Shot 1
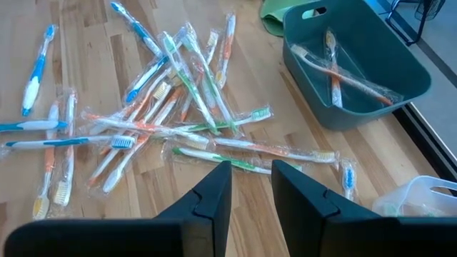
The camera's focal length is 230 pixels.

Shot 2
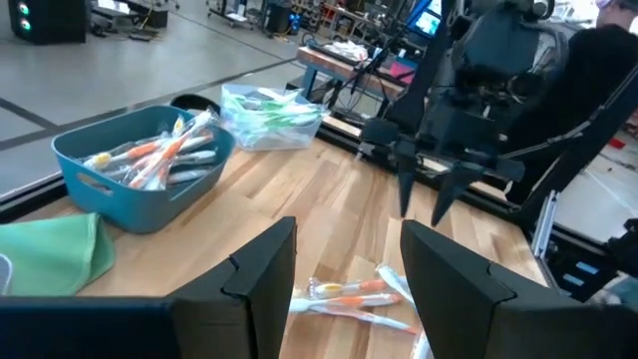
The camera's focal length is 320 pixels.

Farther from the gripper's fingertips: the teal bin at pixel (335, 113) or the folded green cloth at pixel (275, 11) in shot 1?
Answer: the folded green cloth
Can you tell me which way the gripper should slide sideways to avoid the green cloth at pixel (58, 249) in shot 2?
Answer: right
